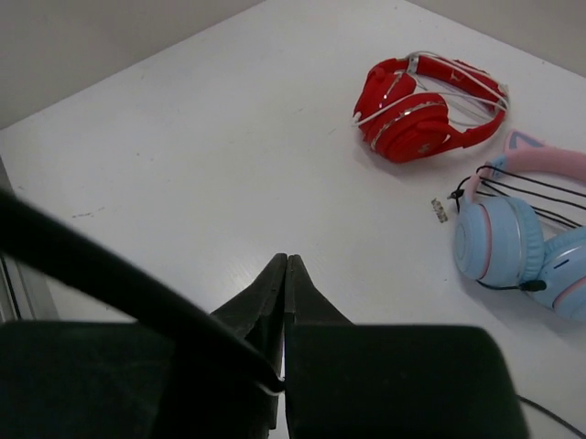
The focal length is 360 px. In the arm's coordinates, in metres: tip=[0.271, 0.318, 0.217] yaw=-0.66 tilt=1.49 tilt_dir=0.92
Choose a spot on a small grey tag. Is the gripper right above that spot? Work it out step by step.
Small grey tag: at (439, 210)
Where the gripper would land: (323, 373)
Gap right in the image: about 0.131 m
Gap up in the image: about 0.162 m
Image right, in the arm's axes = (cos(yaw), sin(yaw)) = (cos(-0.66), sin(-0.66)) = (0.790, -0.613)
Image up, in the arm's axes = (-sin(yaw), cos(yaw)) = (0.613, 0.790)
Move = gap right * image right + gap up * image up = 0.131 * (0.790, -0.613) + 0.162 * (0.613, 0.790) = (0.203, 0.048) m
New position = tip + move = (0.271, 0.318) + (0.203, 0.048) = (0.474, 0.366) m
Length of the move = sqrt(0.203^2 + 0.048^2) = 0.209 m
Lined up (within 0.02 m)? 0.209 >= 0.02, so no
